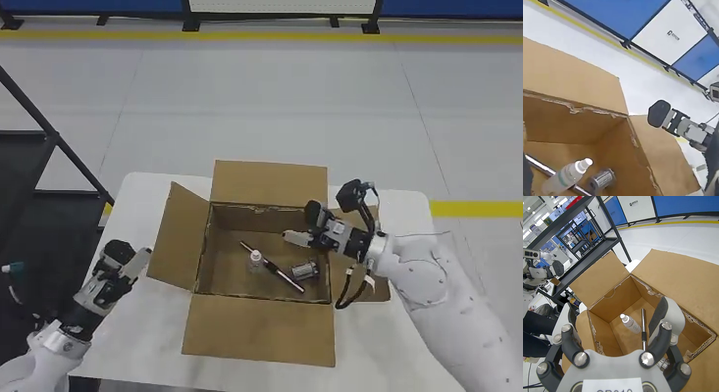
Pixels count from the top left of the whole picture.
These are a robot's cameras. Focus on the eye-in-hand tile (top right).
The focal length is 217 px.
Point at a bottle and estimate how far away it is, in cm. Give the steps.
Pixel: (566, 177)
Endpoints: (561, 168), (575, 185)
Apparent size = √((575 − 561)² + (185 − 168)²) = 22 px
Real size ≈ 4.5 cm
Depth = focal length × real size ÷ apparent size = 217 × 4.5 ÷ 22 = 44.4 cm
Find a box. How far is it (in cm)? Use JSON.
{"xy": [571, 73], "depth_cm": 47.7}
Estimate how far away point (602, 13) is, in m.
2.74
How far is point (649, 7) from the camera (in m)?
2.87
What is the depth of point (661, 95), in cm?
329.4
